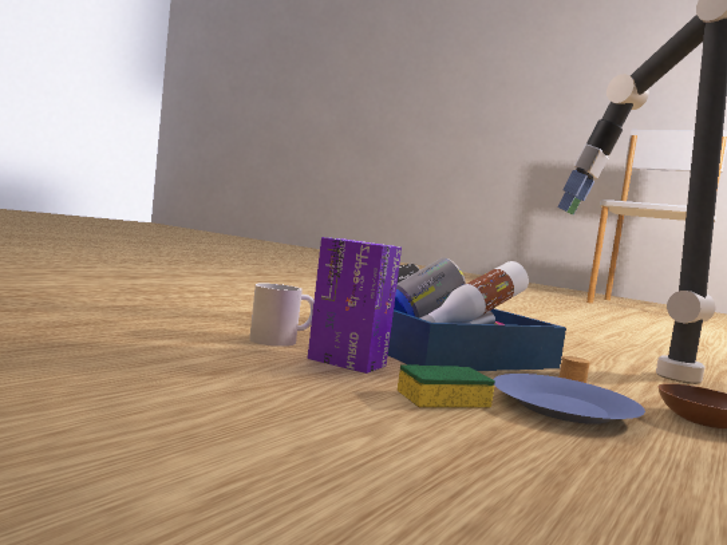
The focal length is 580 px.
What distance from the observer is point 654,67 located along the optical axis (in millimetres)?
1130

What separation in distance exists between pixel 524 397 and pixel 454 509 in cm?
37.1

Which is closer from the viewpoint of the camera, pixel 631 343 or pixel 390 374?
pixel 390 374

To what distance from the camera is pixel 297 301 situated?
934 mm

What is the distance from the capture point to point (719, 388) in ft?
3.294

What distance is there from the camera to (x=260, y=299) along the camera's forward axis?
0.918 m

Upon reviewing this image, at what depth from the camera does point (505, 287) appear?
98.3cm

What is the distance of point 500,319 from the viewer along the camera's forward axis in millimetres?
1136

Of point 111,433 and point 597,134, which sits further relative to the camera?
point 597,134

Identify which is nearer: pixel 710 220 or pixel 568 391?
pixel 568 391

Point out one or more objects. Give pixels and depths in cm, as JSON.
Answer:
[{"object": "jar", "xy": [427, 288], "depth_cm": 97.6}, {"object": "plate", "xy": [568, 398], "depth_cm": 79.3}, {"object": "bottle", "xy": [481, 295], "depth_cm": 95.4}, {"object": "box", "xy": [354, 304], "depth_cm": 82.0}]

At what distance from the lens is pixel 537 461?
55.2cm

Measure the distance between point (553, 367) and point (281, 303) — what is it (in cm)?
48.7

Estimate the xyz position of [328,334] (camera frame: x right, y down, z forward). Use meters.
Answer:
(-0.051, 0.090, 0.839)

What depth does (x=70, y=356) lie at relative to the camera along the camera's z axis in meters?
0.720

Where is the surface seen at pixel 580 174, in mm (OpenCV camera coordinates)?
(458, -206, 1210)

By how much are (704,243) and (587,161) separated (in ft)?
0.963

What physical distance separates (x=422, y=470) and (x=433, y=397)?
19.0 centimetres
